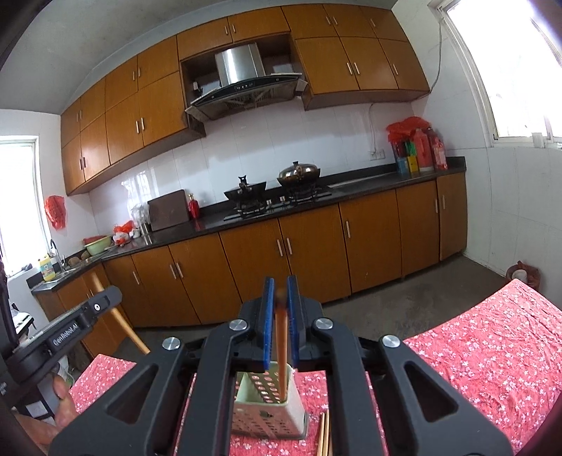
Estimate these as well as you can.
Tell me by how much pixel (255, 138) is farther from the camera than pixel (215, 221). about 0.25 m
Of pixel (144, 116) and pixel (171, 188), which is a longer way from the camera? pixel (171, 188)
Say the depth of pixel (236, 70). about 1.25 m
